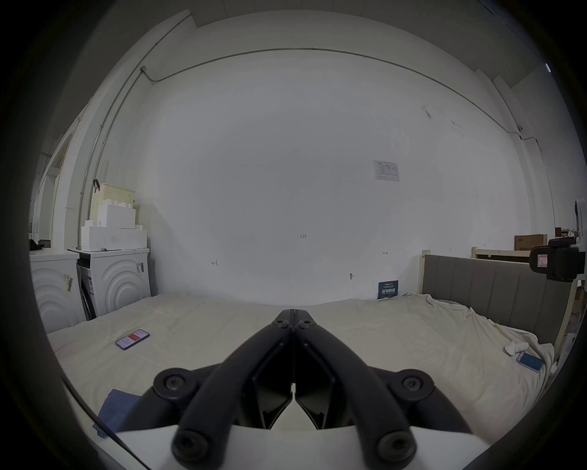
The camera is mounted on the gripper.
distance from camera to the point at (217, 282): 1176 mm
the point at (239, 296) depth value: 1169 mm
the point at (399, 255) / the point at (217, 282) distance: 1390 mm
